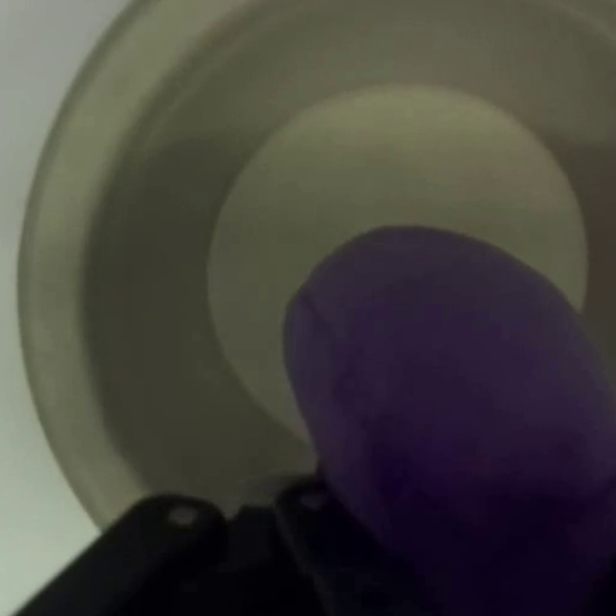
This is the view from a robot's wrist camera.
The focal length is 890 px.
Determine the length of the purple toy. -> 6.6 centimeters
What distance separates the purple toy at x=451, y=364 from the white plate at x=58, y=279? -> 8.2 centimeters
